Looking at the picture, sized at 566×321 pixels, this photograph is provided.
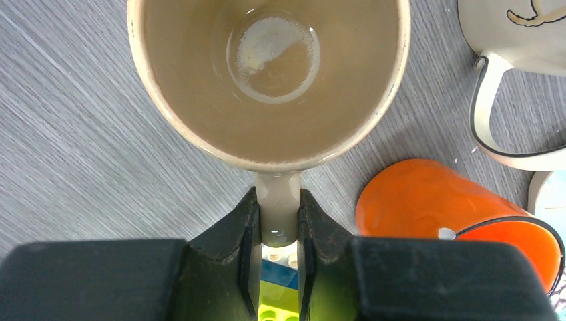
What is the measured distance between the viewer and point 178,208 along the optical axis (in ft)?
0.682

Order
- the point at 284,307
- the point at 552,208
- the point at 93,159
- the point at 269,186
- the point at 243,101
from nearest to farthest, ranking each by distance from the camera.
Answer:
the point at 269,186 < the point at 243,101 < the point at 284,307 < the point at 93,159 < the point at 552,208

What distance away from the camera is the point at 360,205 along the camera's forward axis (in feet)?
0.690

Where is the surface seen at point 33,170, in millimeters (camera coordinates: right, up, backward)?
(-163, -6, -187)

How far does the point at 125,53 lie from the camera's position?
16.6cm

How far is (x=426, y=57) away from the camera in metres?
0.184

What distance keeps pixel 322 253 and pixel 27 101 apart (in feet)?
0.660

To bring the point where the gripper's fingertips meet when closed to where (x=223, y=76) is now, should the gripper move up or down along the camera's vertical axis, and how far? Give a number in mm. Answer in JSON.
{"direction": "up", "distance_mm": 57}

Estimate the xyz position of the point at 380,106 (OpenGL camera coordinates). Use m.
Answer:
(0.032, 0.018, -0.095)

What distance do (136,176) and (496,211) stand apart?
210 millimetres

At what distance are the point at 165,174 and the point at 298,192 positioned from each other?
116 millimetres

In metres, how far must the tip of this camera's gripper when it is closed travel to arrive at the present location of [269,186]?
0.034

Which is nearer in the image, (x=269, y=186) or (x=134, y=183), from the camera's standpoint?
(x=269, y=186)

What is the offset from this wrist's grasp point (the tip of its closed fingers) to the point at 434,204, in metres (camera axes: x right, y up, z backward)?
(0.083, -0.005, -0.004)

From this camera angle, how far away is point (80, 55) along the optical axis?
164 millimetres

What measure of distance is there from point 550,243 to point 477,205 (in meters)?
0.043

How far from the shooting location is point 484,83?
0.559 feet

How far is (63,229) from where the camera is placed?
20.5 centimetres

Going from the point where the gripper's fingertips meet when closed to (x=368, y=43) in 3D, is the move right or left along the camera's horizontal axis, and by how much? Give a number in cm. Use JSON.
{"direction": "right", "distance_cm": 3.5}

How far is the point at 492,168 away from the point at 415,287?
242 millimetres

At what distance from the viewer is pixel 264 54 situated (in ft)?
0.460

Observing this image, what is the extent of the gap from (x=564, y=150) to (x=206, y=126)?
0.148m

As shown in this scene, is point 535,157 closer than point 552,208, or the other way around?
point 535,157

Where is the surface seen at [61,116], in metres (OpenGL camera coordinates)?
(-0.137, 0.028, -0.176)

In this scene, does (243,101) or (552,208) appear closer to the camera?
(243,101)

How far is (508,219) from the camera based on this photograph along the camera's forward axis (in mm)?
132

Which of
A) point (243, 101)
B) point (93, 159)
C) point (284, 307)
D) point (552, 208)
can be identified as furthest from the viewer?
point (552, 208)
